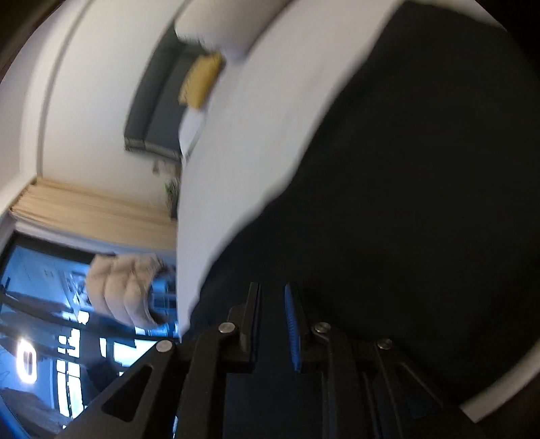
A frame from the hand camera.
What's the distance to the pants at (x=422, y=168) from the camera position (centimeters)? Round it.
Roughly 9 cm
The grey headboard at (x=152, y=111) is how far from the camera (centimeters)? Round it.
Roughly 133 cm
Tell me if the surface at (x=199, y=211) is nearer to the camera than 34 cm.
No
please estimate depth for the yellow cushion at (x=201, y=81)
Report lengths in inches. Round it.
Roughly 39 in
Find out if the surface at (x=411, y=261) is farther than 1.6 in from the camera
Yes
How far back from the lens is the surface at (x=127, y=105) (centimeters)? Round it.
Roughly 122 cm
